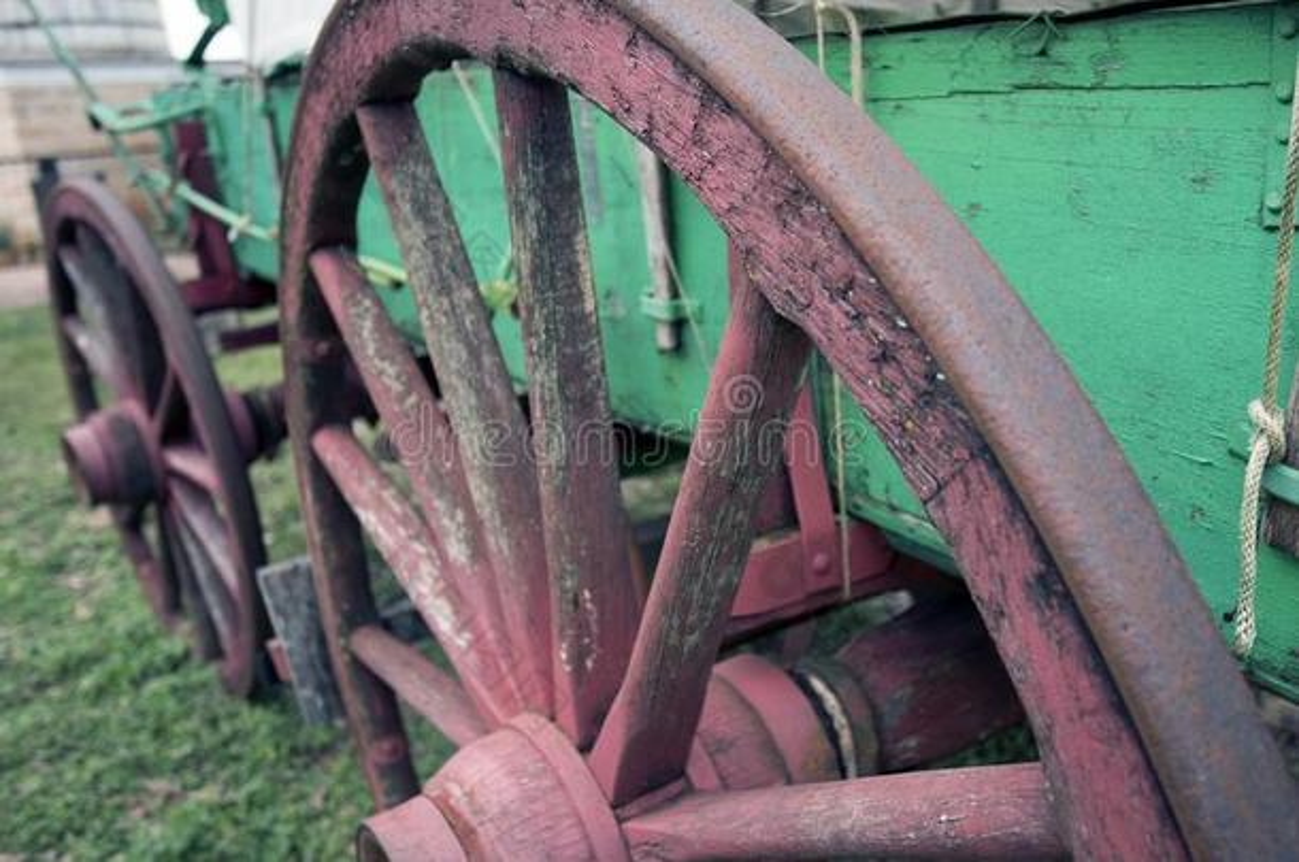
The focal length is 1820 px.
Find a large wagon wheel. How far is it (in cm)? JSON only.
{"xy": [154, 426], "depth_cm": 374.8}
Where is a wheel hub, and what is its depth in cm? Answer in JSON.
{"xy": [113, 456], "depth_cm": 374.1}
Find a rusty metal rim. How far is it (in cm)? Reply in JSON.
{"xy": [192, 388], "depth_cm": 336.5}
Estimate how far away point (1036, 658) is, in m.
1.811
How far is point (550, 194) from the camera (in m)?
2.190
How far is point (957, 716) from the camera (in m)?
2.580
